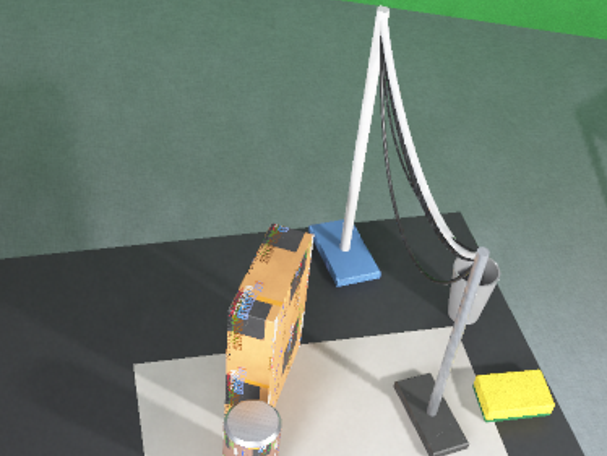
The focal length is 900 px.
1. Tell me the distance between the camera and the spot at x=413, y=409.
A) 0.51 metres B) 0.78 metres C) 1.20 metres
C)
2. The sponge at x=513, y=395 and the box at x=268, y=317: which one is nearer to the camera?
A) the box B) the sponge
A)
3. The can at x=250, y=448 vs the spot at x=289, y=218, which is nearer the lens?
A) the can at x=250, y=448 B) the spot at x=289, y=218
A)
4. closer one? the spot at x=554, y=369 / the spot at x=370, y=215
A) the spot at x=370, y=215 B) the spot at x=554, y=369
B)
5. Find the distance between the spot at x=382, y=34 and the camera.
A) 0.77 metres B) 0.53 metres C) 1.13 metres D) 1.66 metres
C)
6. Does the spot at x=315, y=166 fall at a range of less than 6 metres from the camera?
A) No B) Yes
B)
